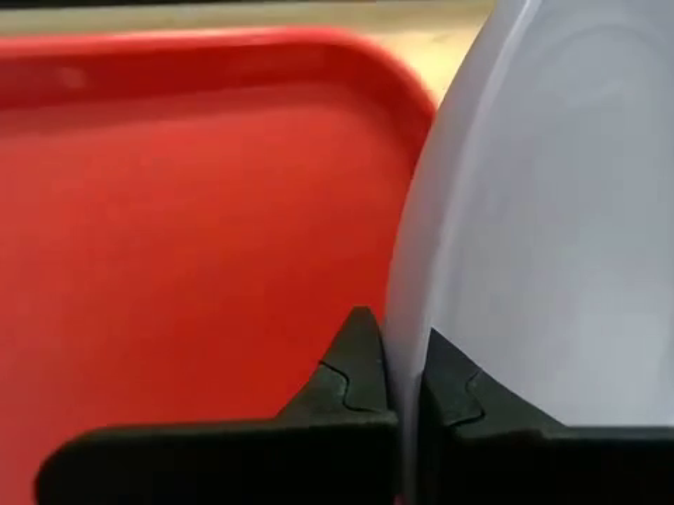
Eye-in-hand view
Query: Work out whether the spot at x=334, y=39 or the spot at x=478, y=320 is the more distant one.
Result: the spot at x=334, y=39
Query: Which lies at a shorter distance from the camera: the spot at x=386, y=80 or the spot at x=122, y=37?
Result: the spot at x=122, y=37
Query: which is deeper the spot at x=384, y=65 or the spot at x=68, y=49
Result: the spot at x=384, y=65
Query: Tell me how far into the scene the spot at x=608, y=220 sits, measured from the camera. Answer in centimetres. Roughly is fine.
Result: 15 centimeters
